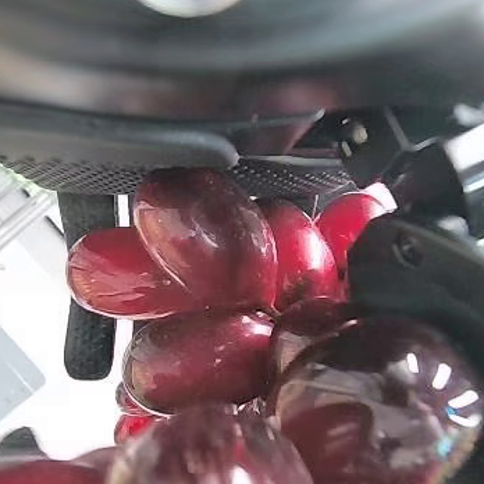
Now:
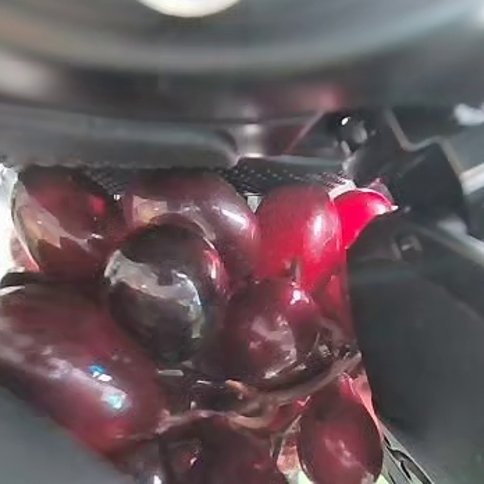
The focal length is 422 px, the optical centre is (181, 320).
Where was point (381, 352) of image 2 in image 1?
on the gripper
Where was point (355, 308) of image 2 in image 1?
on the gripper
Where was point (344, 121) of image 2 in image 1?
on the gripper
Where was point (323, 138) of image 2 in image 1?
on the gripper
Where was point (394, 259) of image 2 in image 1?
on the gripper
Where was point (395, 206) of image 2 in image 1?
on the gripper
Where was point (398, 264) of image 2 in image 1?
on the gripper
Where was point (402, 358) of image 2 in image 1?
on the gripper
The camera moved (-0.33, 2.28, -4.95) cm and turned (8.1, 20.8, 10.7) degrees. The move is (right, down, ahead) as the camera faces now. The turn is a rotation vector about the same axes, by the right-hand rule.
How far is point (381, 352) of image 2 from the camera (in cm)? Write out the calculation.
Match in image 1: it moves with the camera, so can't triangulate
Estimated depth: about 6.5 cm
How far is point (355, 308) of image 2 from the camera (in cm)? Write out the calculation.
Match in image 1: it moves with the camera, so can't triangulate
Estimated depth: about 6.6 cm
